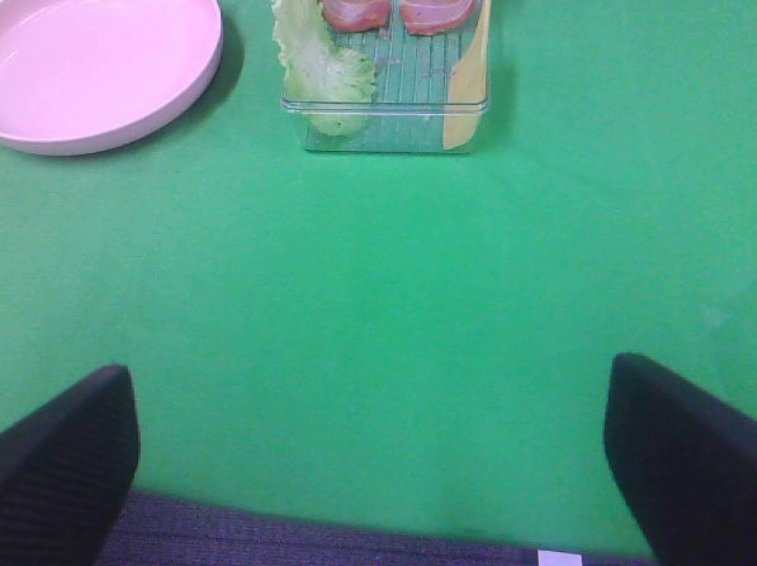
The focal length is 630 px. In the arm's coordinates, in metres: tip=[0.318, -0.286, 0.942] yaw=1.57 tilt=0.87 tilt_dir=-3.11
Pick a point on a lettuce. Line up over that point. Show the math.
Lettuce: at (317, 61)
Spot straight below the gripper: (372, 515)
Error right in the picture: about -0.035 m
Error up in the picture: about 0.298 m
Picture right, in the arm's axes = (cos(yaw), sin(yaw)) = (cos(1.57), sin(1.57)) = (0.001, 1.000)
Picture up, in the arm's axes = (-sin(yaw), cos(yaw)) = (-1.000, 0.001)
Move = error right * picture right + error up * picture up = -0.035 * (0.001, 1.000) + 0.298 * (-1.000, 0.001) = (-0.298, -0.035) m
Goal = tip + move = (0.318, -0.286) + (-0.298, -0.035) = (0.020, -0.321) m
Distance to move = sqrt((-0.298)^2 + (-0.035)^2) = 0.300 m
Lined up before moving (within 0.02 m)? 0.300 >= 0.02, so no
